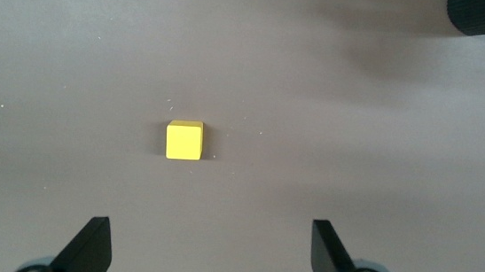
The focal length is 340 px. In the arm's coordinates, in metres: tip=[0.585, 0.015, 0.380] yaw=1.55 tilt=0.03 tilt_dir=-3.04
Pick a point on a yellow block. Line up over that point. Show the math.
Yellow block: at (184, 135)
Spot straight below the gripper: (229, 121)
Gap right in the picture ≈ -0.062 m
Gap up in the picture ≈ -0.010 m
Picture right, in the arm's axes = (cos(yaw), sin(yaw)) = (cos(1.55), sin(1.55)) = (0.021, 1.000)
Picture up, in the arm's axes = (-sin(yaw), cos(yaw)) = (-1.000, 0.021)
Move = gap right × picture right + gap up × picture up = -0.062 × (0.021, 1.000) + (-0.010) × (-1.000, 0.021) = (0.009, -0.062) m
New position = tip + move = (0.585, 0.015) + (0.009, -0.062) = (0.594, -0.047) m
Length of the move = √(0.009² + (-0.062)²) = 0.063 m
Lined up to begin with (within 0.02 m)? 0.063 ≥ 0.02, so no
